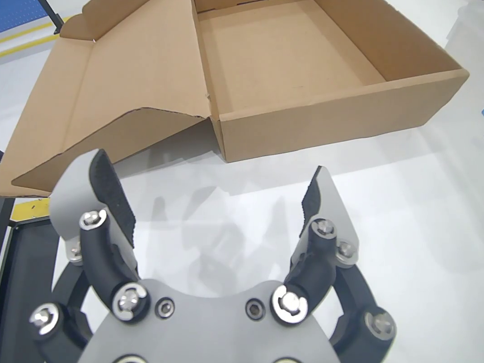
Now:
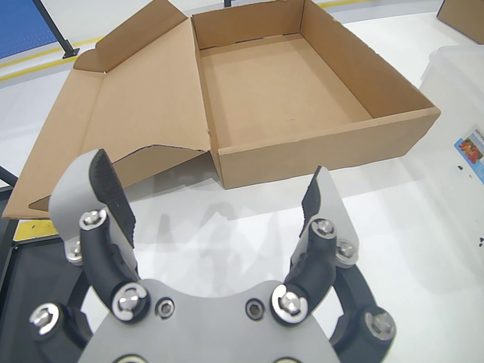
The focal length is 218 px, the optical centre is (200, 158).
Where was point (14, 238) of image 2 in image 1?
[12, 218]
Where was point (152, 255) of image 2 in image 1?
[147, 233]
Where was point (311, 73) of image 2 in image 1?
[321, 35]
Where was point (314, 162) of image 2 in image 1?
[324, 132]
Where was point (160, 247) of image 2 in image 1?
[155, 225]
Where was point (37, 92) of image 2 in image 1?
[29, 70]
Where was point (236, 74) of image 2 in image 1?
[237, 38]
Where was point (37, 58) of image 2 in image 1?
[28, 34]
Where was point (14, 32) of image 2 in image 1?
[2, 7]
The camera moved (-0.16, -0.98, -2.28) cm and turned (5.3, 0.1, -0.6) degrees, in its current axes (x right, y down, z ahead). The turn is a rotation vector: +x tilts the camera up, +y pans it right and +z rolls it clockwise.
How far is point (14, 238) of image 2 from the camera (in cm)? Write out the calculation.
Match in image 1: (12, 218)
Lens distortion: too large to triangulate
Depth by eye ~ 47.8 cm
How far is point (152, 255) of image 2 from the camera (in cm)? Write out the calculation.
Match in image 1: (147, 233)
Lens distortion: small
With the camera's turn undone = (147, 233) rotated by (-5.3, -0.1, 0.6) degrees = (144, 256)
Parallax in x = 144 - 152 = -8 px, too small to triangulate
Depth by eye ~ 22.2 cm
